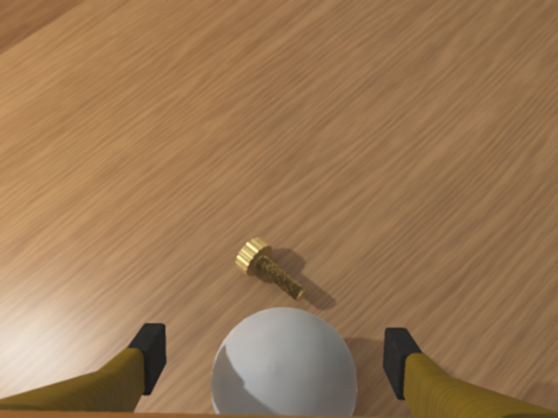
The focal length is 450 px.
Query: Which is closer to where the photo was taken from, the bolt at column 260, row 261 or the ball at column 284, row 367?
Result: the ball
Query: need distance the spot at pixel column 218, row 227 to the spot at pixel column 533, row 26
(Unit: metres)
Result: 0.23 m
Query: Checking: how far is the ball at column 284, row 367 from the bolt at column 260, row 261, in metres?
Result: 0.08 m
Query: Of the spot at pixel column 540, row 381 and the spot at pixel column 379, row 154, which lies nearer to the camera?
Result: the spot at pixel column 540, row 381
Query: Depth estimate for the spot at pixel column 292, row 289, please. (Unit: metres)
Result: 0.21 m
